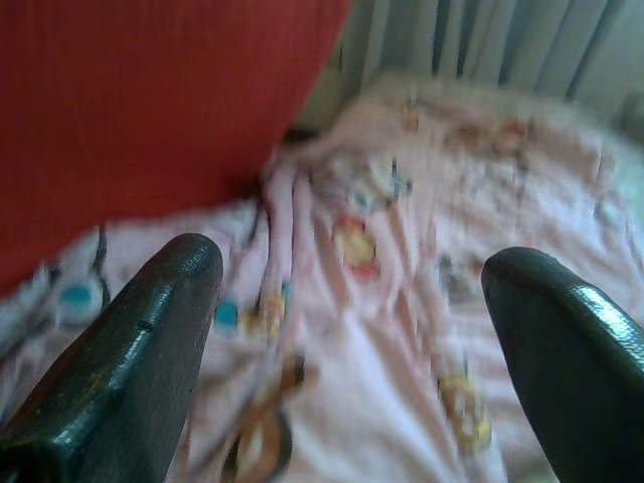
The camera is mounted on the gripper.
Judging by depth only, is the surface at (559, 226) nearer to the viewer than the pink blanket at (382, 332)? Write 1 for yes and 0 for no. 0
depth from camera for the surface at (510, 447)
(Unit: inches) 15.2
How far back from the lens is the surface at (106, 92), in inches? 11.5
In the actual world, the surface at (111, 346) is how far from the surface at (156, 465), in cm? 2.4
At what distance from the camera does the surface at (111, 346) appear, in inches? 2.4
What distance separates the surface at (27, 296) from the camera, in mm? 347
